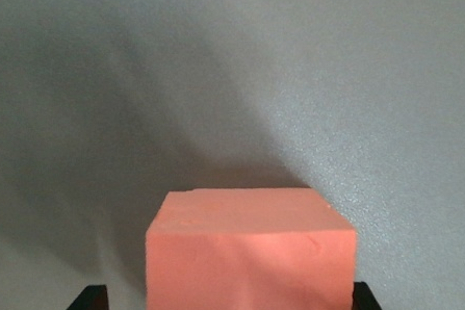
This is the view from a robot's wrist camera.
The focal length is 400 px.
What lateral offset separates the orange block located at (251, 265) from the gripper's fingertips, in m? From here, 0.009 m to the right.
